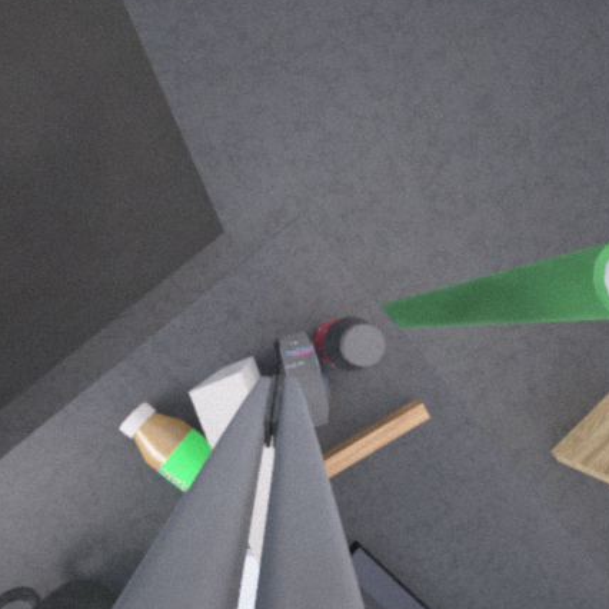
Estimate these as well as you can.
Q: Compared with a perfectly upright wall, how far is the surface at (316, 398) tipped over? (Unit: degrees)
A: 75
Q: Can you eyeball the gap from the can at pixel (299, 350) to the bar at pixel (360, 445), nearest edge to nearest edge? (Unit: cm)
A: 4.4
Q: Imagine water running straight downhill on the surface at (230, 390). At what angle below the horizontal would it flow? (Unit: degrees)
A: 0
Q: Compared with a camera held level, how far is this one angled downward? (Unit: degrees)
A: 82
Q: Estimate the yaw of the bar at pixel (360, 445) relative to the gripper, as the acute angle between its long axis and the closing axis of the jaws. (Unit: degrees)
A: 29
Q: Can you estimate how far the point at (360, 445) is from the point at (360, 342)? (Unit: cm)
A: 14.7
